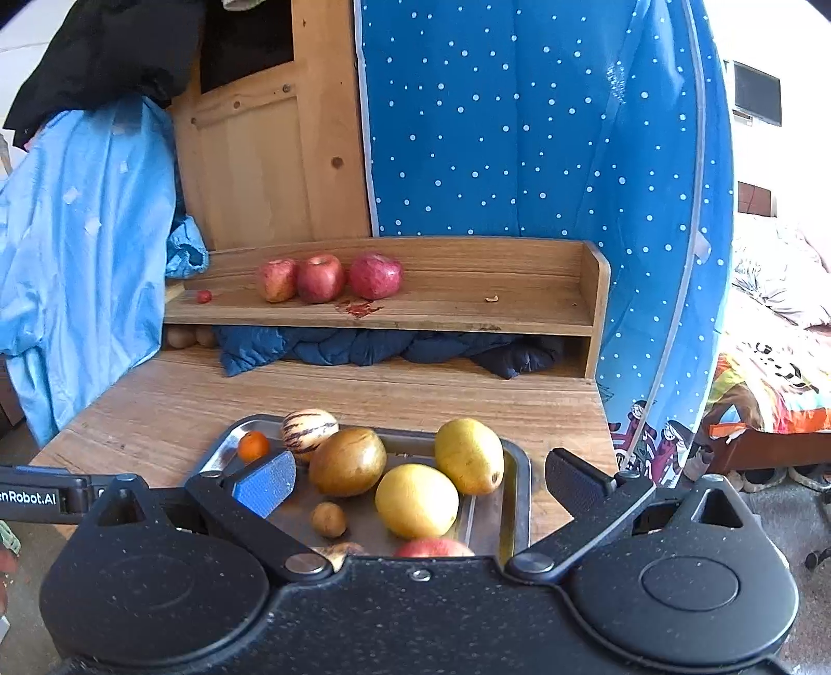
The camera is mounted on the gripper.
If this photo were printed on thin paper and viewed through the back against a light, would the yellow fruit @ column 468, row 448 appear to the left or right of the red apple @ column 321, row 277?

left

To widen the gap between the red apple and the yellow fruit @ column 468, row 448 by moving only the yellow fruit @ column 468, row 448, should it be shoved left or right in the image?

right

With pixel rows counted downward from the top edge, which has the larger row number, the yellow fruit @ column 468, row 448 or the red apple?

the yellow fruit

